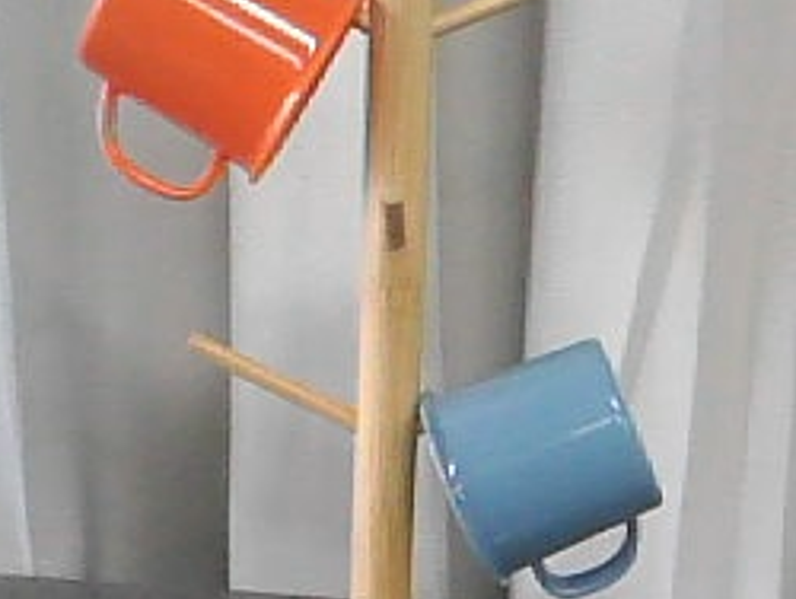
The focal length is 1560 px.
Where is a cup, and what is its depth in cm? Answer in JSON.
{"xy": [218, 23], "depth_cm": 48.8}
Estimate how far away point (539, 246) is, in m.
0.69
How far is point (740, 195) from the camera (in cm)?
67.2
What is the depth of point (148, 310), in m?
0.72
